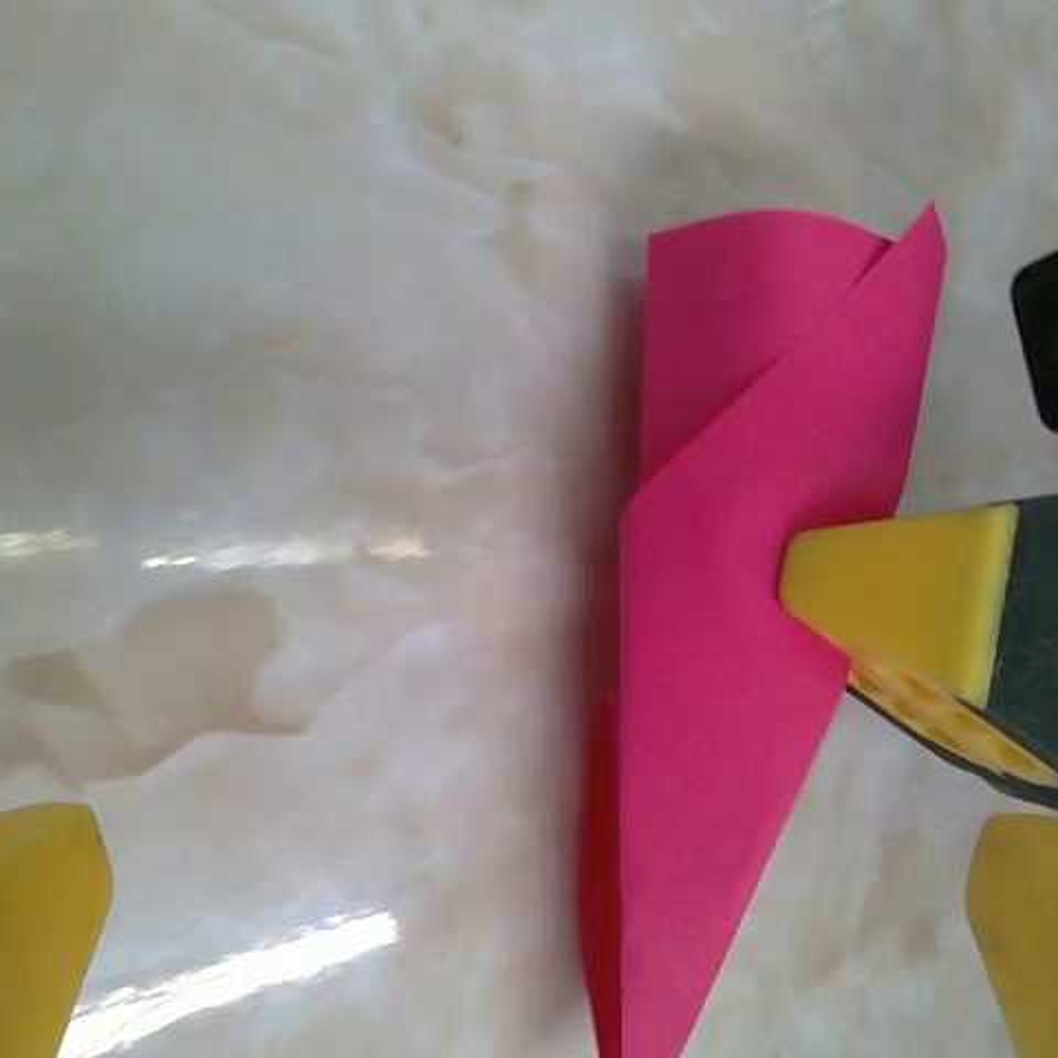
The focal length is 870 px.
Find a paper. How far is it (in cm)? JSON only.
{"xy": [790, 320], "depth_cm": 16.3}
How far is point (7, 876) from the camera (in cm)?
7.8
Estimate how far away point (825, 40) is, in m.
0.242
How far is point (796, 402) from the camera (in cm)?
16.0
